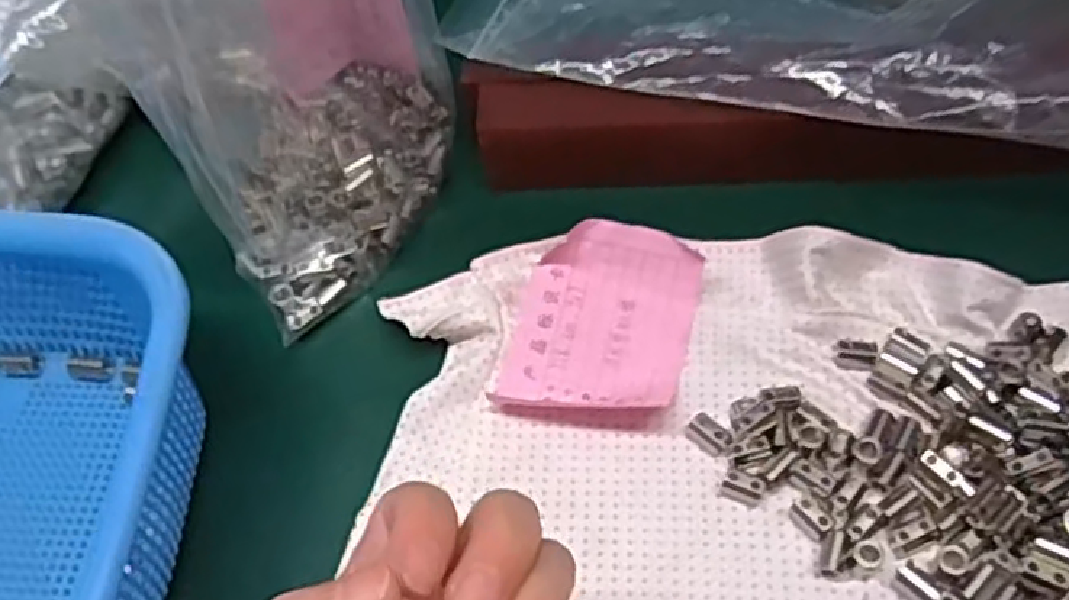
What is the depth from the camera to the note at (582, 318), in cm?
35.2
